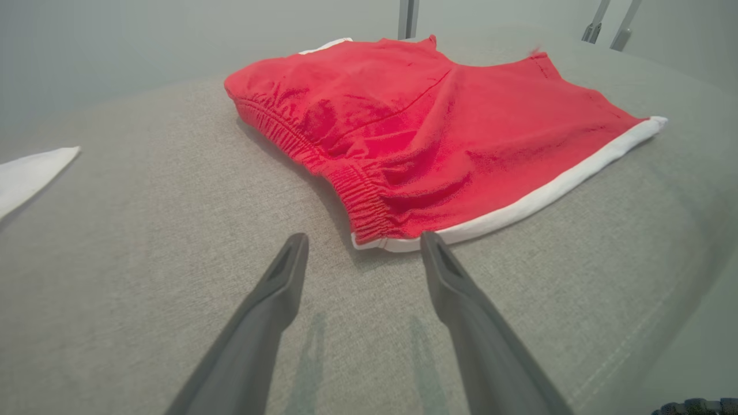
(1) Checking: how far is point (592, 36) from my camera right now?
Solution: 1.121 meters
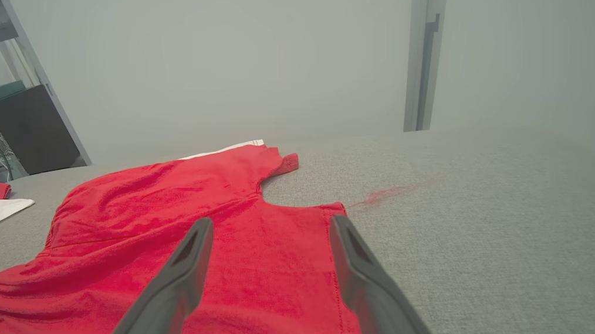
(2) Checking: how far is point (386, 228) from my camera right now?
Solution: 0.258 meters
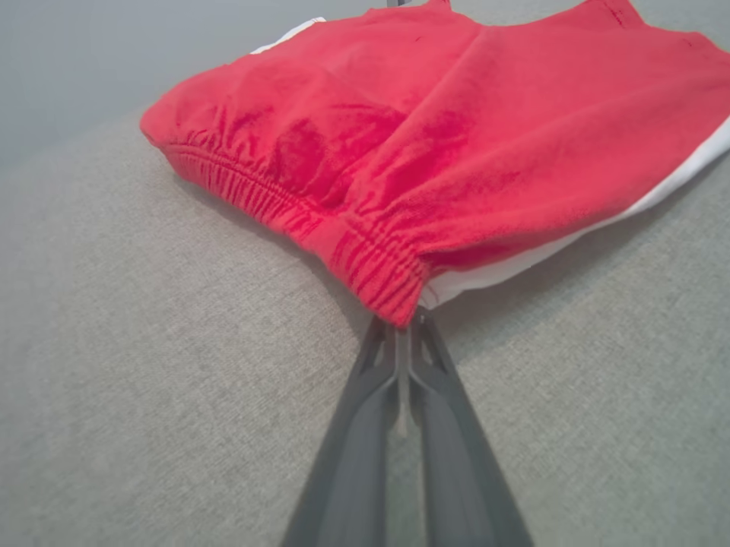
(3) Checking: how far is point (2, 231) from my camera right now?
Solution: 0.215 meters
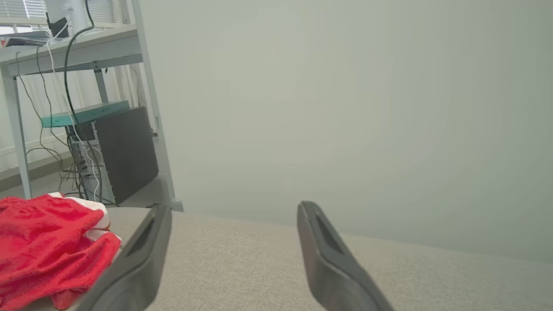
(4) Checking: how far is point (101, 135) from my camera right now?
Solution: 1.454 meters
